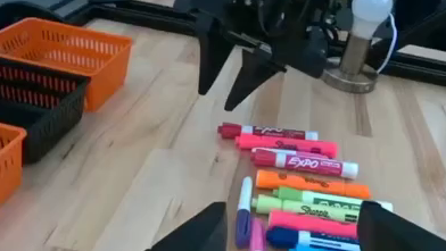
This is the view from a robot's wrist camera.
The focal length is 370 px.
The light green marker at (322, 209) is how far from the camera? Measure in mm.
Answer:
343
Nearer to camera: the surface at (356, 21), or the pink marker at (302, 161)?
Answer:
pink marker at (302, 161)
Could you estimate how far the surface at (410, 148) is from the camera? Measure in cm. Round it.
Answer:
47
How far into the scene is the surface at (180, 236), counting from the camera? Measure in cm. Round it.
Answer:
8
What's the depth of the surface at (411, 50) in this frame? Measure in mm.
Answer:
733
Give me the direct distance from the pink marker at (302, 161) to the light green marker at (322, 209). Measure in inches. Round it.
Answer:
3
